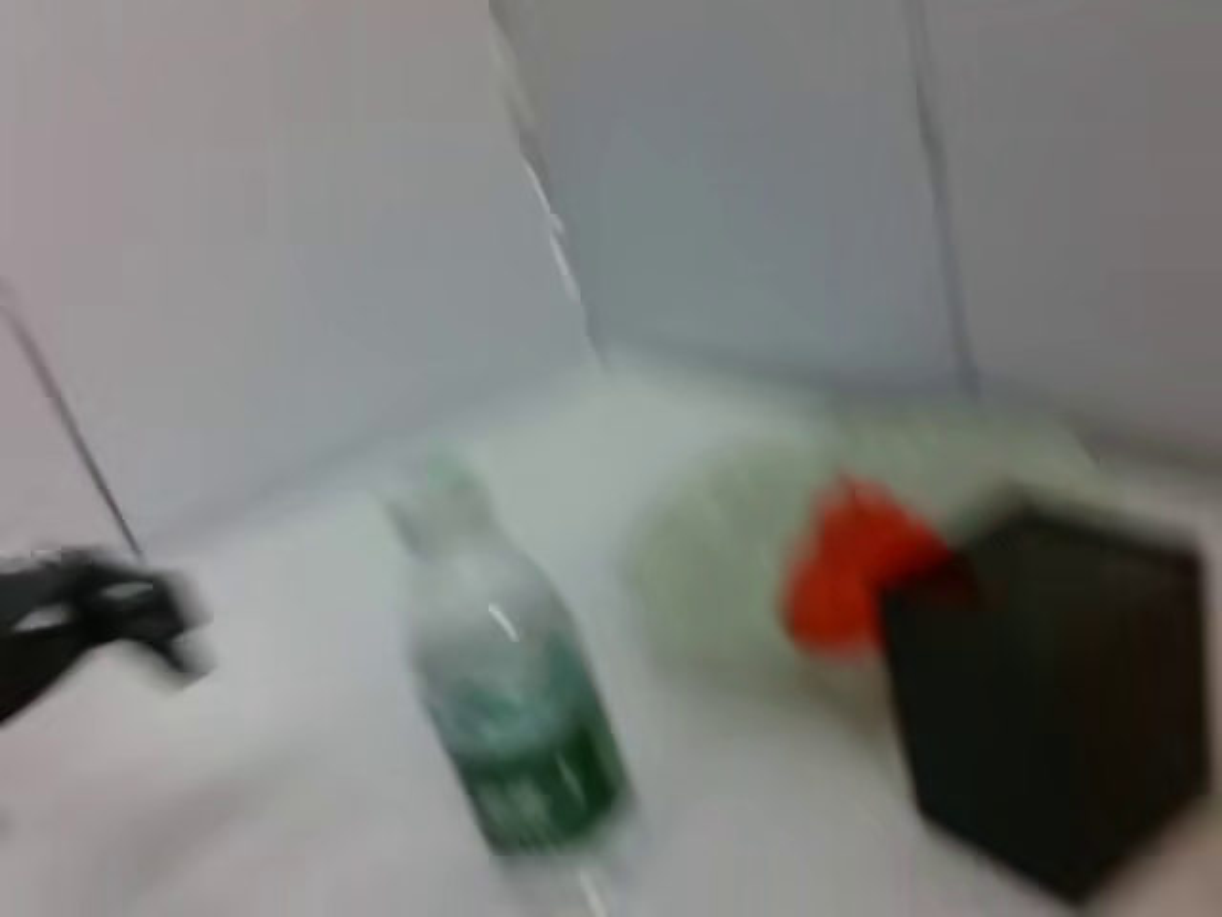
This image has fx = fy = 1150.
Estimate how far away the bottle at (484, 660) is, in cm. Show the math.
Actual size ≈ 5.8 cm
Edge pixels: (419, 688), (572, 624)
Apparent size = √((572 − 419)² + (688 − 624)²) = 166 px
Distance = focal length × actual size ÷ apparent size = 1150 × 5.8 ÷ 166 = 40.2 cm
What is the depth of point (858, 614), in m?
0.47
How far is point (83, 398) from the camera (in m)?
0.81
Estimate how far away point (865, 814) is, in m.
0.44
